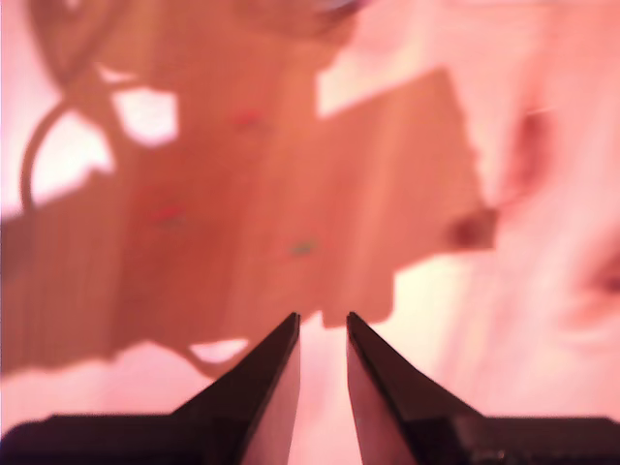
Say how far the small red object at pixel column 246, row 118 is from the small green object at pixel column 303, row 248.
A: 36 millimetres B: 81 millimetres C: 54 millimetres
C
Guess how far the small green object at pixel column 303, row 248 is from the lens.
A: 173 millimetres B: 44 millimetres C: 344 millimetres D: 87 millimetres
A
